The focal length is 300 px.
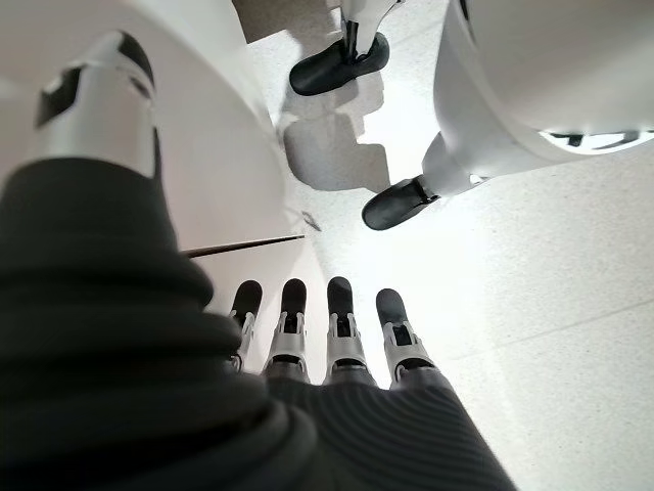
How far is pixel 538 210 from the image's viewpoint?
0.529 meters

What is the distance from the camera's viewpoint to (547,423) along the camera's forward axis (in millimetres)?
521

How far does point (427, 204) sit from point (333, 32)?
354 mm

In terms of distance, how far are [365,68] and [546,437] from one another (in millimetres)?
719

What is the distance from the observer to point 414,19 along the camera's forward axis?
541 mm

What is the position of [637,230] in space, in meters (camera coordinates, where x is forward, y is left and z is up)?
(0.514, -0.585, 0.032)

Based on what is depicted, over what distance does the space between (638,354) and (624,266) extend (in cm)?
15.6

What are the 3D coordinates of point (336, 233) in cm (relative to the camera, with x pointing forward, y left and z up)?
(55.2, -6.5, 2.8)

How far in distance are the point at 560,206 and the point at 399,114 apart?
1.064 ft

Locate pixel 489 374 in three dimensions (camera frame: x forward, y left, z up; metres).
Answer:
(0.529, -0.330, -0.221)

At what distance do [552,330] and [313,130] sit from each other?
1.803ft

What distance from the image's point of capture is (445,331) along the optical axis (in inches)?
21.13

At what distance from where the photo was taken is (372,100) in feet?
1.796

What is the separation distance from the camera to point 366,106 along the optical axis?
548mm

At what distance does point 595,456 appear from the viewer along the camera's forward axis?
514 millimetres

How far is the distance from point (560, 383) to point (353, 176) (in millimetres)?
511

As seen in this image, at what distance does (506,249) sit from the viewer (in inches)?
20.99

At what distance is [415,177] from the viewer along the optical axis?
0.508 meters
